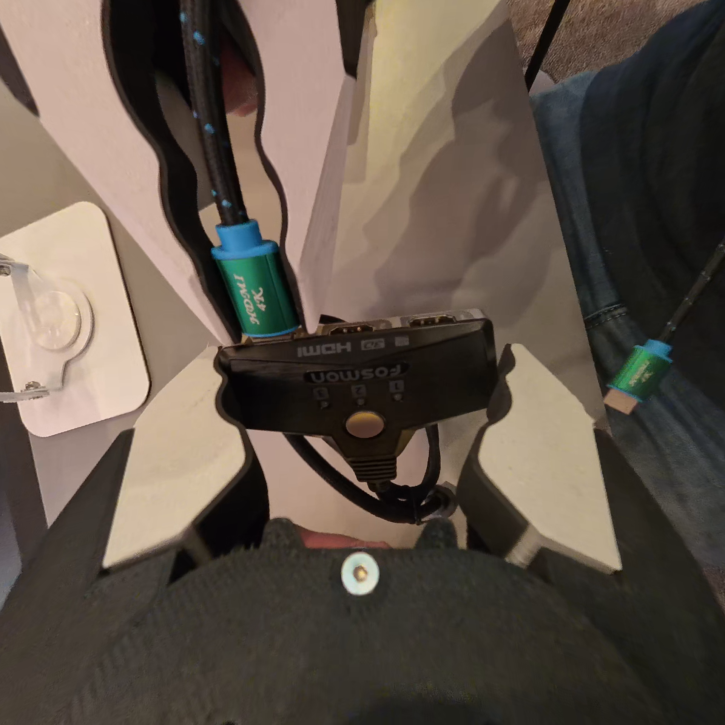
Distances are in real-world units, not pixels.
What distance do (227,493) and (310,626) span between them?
0.104 ft

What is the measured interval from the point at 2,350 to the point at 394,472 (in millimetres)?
478

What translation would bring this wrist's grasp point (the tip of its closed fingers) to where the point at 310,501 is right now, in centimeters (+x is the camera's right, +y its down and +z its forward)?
(-5.0, 14.3, 14.7)

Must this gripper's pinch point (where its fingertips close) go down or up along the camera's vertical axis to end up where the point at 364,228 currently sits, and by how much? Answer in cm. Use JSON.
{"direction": "up", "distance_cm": 11.1}

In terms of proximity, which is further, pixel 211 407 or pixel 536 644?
pixel 211 407

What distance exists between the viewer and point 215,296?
0.281 ft

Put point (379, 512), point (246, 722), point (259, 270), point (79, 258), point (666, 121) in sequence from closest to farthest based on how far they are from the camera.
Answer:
point (246, 722) < point (259, 270) < point (379, 512) < point (666, 121) < point (79, 258)

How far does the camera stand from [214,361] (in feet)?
0.351

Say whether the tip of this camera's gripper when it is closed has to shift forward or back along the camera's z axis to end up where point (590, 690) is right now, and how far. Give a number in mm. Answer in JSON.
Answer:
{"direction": "back", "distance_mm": 104}

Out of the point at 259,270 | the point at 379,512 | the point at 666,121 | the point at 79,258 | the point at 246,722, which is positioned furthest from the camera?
the point at 79,258

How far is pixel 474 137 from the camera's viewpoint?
0.844 feet

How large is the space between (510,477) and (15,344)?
50.0cm

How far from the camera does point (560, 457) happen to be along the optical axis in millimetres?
72

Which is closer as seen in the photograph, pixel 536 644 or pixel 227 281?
pixel 536 644

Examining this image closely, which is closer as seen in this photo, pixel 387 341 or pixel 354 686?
pixel 354 686

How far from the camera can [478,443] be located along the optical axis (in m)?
0.076

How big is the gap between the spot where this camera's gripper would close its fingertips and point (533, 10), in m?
1.335

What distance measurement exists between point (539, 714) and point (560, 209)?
1.141ft

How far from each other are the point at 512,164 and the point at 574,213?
7.7 centimetres

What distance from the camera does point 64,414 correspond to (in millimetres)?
329

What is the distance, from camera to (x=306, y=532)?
0.104 meters

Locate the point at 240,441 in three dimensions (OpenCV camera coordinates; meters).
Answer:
(-0.031, 0.020, 0.077)

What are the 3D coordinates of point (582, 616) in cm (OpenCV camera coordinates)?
(3.3, 3.9, 4.6)

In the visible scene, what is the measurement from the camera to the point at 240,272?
8.2 centimetres

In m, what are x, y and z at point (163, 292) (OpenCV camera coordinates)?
(-0.204, -0.071, 0.311)

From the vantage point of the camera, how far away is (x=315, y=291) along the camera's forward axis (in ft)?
0.297

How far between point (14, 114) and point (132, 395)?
341 mm
